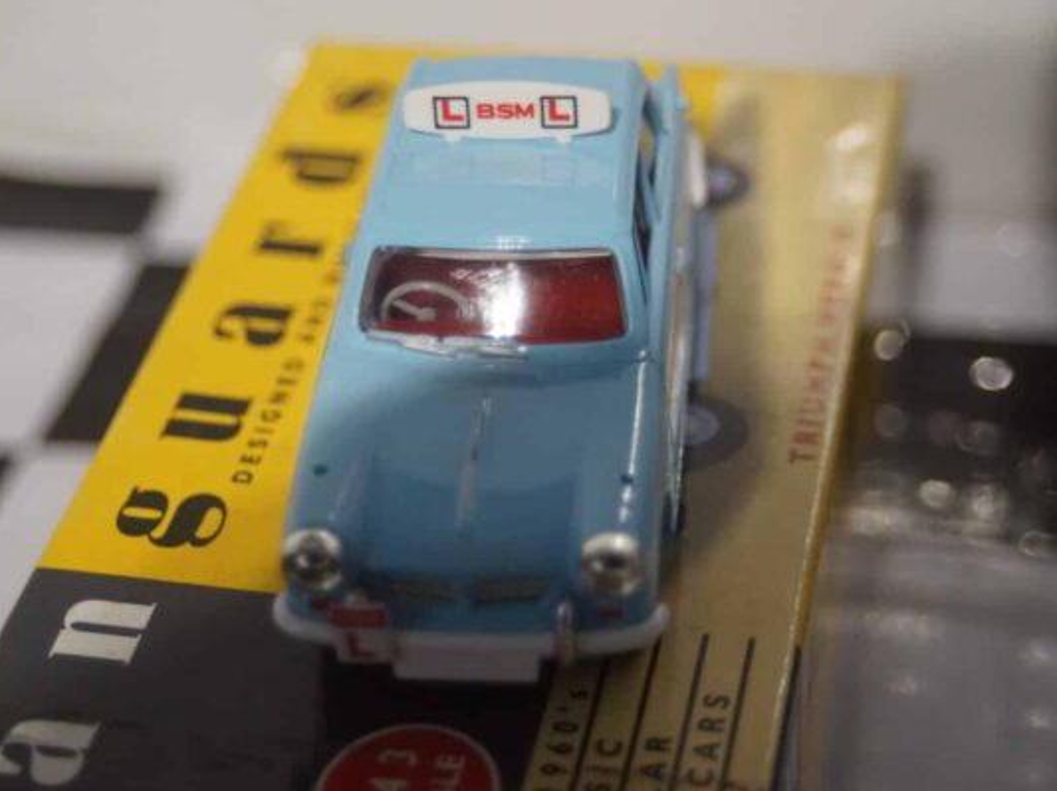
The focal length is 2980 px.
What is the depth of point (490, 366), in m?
0.279
